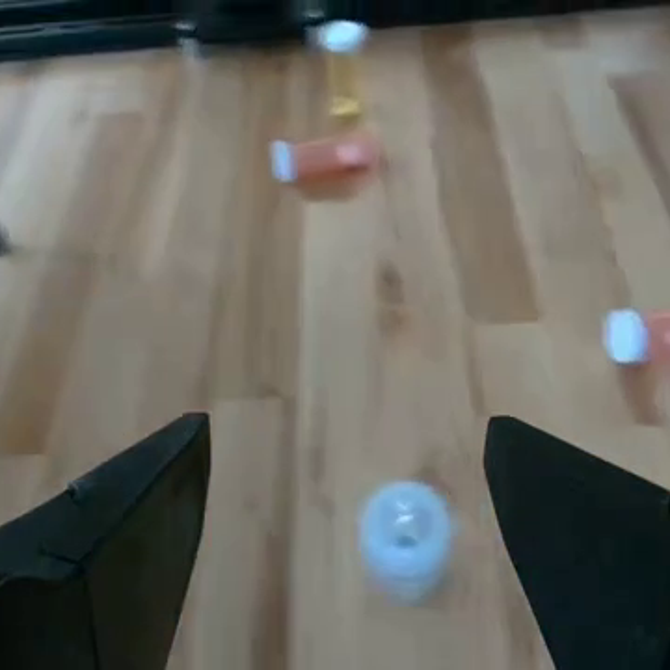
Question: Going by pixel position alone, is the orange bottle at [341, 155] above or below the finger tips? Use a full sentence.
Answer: In the image, the orange bottle at [341, 155] is above the finger tips.

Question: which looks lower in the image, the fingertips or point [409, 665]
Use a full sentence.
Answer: Point [409, 665] is lower in the image.

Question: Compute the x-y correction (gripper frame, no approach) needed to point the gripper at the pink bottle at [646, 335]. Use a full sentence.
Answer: The in-plane displacement from the gripper axis to the pink bottle at [646, 335] amounts to 15.8 cm to the right and 4.4 cm down.

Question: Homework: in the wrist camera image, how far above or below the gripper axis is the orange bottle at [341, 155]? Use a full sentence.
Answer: In the wrist view, the vertical jog that puts the tool tip in line with the orange bottle at [341, 155] is 3.4 cm up.

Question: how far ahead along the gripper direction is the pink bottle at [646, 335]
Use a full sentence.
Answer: The forward distance from the fingertips along the tool axis to the pink bottle at [646, 335] is 18.5 cm.

